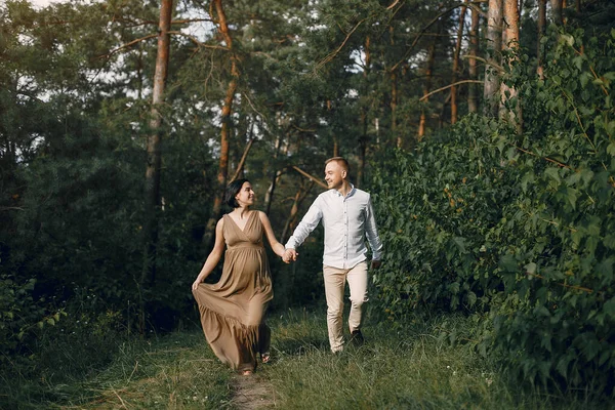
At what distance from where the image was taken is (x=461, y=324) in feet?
25.8

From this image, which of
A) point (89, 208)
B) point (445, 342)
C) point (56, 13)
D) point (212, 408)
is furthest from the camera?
point (56, 13)

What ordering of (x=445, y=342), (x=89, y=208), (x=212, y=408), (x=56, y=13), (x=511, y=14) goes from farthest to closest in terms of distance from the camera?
(x=56, y=13), (x=89, y=208), (x=511, y=14), (x=445, y=342), (x=212, y=408)

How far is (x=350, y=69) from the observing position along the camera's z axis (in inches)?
830

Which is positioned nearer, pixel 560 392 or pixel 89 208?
pixel 560 392

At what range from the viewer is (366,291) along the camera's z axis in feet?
24.2

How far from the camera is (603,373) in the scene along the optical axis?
4910 mm

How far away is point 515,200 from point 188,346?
4.98m

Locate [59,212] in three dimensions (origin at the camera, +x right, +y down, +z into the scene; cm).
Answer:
(-406, 13, 1159)

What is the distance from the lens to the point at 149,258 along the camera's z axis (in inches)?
570

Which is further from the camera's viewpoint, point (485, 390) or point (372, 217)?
point (372, 217)

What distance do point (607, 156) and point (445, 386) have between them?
2144 millimetres

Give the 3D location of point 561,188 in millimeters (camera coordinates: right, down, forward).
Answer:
(1618, -108, 4504)

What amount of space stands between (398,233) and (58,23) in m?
9.93

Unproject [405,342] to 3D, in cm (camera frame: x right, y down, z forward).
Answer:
(101, 143, 731)

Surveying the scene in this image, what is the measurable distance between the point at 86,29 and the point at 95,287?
6353 mm

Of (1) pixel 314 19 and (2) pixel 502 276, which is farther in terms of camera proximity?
(1) pixel 314 19

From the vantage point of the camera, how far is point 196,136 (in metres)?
17.4

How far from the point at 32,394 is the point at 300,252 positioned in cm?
1702

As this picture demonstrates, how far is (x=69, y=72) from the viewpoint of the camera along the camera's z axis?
1443 centimetres

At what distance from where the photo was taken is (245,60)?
1702 cm

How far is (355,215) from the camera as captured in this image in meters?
7.41

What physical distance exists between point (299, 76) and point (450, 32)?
48.1 feet
